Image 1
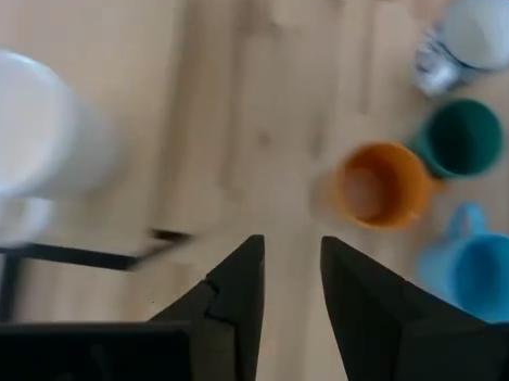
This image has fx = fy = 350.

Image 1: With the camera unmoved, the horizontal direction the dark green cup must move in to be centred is left.
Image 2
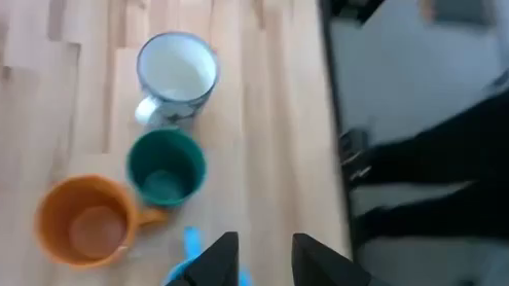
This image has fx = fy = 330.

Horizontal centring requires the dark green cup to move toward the right.
